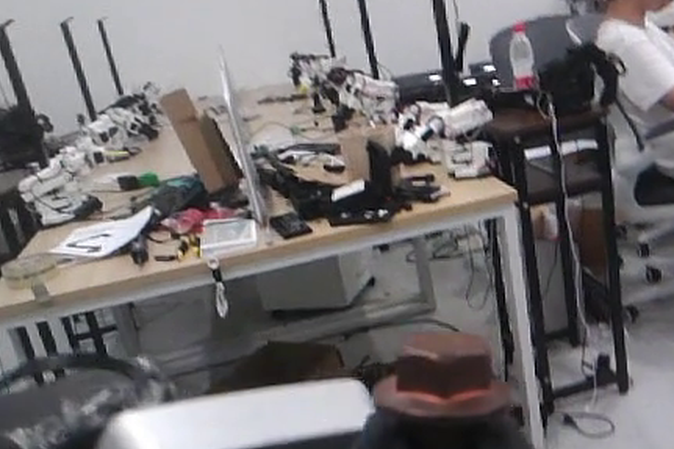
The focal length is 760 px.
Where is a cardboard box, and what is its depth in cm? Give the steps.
Location: (204, 141)
Edge pixels: (176, 91), (226, 186)
Span in the image = sqrt((226 - 176)**2 + (186 - 91)**2) = 107 px
Real span ~ 29.6 cm
Depth = focal length * real span / span in the image = 760 * 29.6 / 107 = 210.2 cm
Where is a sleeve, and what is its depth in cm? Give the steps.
Location: (651, 75)
Edge pixels: (604, 33), (664, 96)
Span in the image = sqrt((664 - 604)**2 + (96 - 33)**2) = 87 px
Real span ~ 25.5 cm
Depth = focal length * real span / span in the image = 760 * 25.5 / 87 = 222.8 cm
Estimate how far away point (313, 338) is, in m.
2.962
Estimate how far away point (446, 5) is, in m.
1.999
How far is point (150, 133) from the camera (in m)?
3.688
